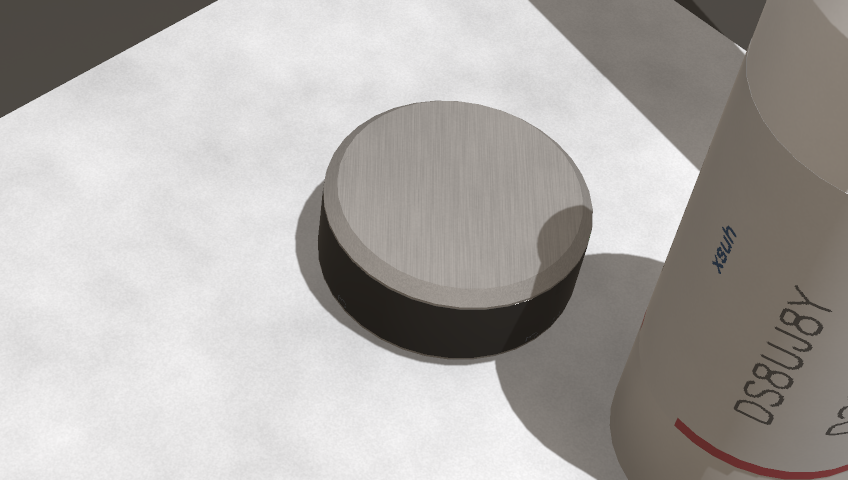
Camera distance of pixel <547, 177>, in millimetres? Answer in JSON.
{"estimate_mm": 481}
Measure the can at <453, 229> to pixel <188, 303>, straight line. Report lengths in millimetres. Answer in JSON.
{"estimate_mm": 87}
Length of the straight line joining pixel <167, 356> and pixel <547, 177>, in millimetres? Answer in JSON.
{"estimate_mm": 131}
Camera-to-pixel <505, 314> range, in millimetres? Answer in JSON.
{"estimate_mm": 456}
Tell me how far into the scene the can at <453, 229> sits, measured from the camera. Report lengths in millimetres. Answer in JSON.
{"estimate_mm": 463}
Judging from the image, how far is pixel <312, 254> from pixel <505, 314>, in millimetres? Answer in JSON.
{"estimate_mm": 74}
